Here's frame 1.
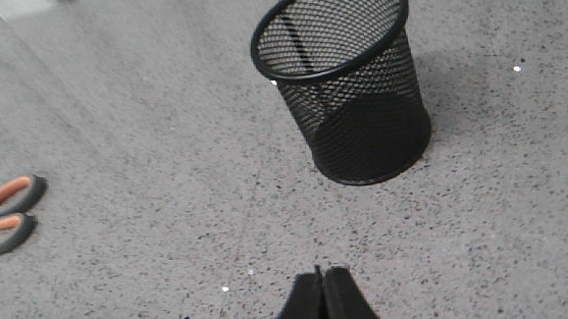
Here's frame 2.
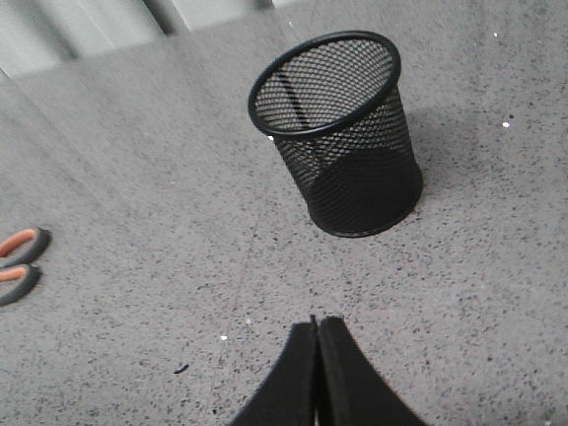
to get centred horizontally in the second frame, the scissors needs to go right.
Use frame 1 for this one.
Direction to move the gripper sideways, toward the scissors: left.
